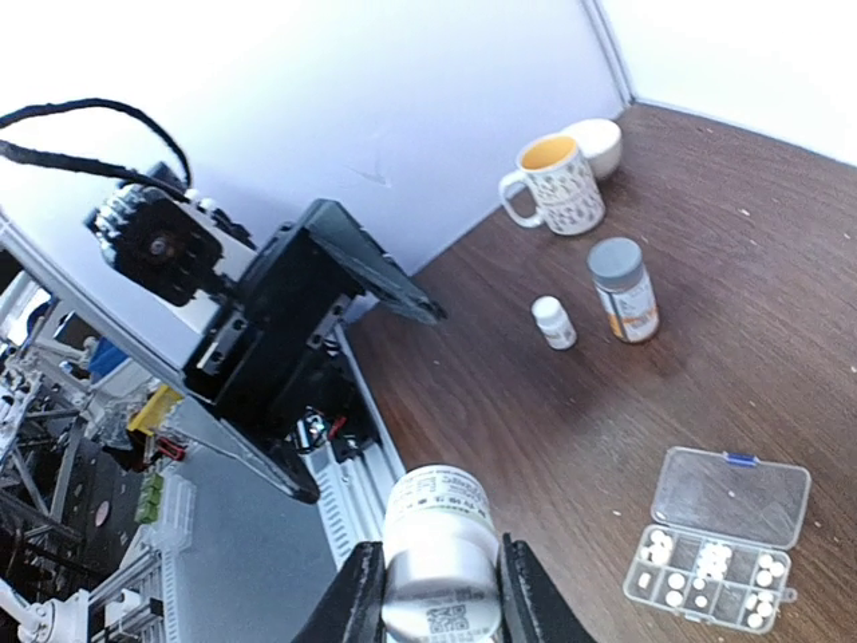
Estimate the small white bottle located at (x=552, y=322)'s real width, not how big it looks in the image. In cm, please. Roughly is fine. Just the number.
4
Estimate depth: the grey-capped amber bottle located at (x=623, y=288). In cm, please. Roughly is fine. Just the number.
40
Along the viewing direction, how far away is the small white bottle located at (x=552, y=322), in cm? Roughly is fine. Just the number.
48
